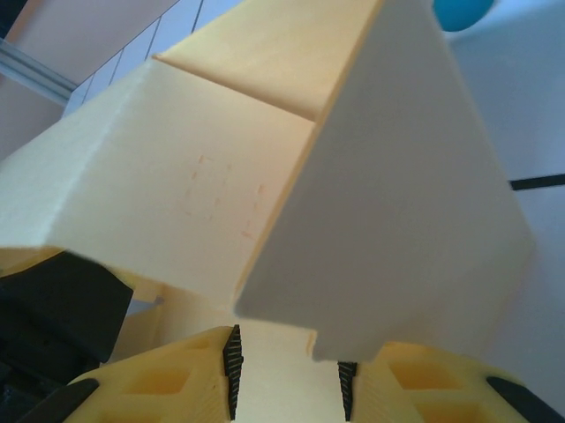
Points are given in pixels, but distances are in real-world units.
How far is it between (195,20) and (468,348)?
14.84 inches

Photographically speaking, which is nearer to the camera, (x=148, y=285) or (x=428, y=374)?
(x=428, y=374)

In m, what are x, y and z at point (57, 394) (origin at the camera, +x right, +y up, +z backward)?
(-0.039, -0.031, -0.060)

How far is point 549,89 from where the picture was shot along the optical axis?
0.382 feet

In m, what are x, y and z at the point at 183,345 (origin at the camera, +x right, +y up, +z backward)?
(-0.022, -0.029, -0.077)

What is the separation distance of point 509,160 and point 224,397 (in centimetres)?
11.4

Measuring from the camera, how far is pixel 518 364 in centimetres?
9.6

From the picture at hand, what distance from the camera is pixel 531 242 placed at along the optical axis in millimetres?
100

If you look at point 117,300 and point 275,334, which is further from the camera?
point 117,300

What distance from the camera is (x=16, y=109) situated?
62.5 cm

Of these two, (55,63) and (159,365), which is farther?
(55,63)

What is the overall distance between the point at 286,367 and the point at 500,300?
8.4 centimetres

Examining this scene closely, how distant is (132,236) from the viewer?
0.062 m

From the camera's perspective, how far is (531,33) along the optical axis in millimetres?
127

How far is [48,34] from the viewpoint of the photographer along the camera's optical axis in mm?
557

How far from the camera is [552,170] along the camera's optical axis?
0.108 meters
